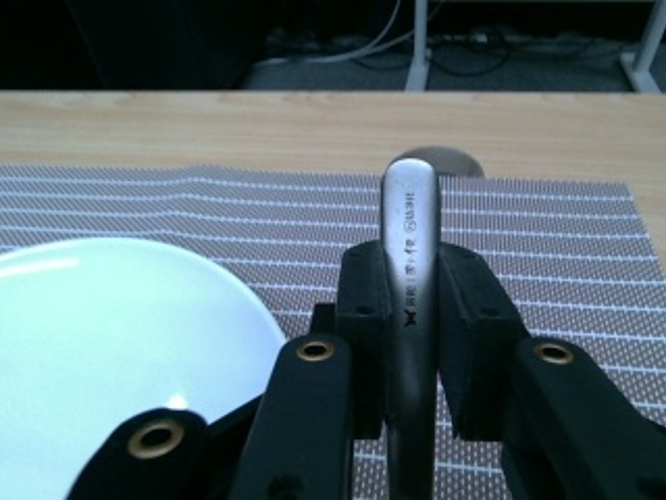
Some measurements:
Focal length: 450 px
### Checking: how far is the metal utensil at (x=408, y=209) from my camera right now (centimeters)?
That's 9.1 centimeters.

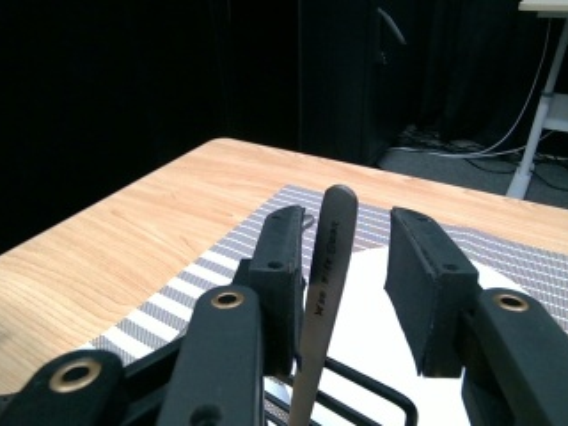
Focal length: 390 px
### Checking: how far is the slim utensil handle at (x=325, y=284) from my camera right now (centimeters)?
That's 8.4 centimeters.

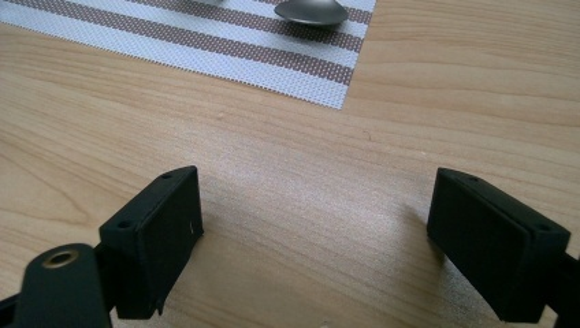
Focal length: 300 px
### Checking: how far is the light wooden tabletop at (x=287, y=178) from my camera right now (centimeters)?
That's 11.2 centimeters.

